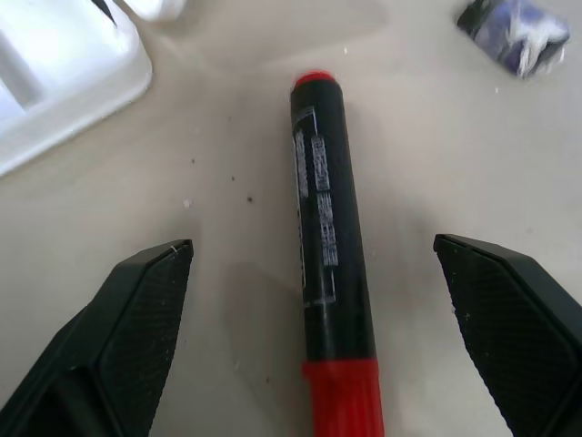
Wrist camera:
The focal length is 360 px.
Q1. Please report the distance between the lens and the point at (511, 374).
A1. 6.9 centimetres

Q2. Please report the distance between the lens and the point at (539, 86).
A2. 14.3 centimetres

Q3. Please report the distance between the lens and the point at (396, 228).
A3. 11.8 centimetres

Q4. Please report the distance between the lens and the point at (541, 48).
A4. 13.6 centimetres

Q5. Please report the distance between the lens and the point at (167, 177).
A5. 12.0 centimetres

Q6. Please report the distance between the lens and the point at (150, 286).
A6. 7.3 centimetres

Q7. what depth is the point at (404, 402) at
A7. 9.9 centimetres

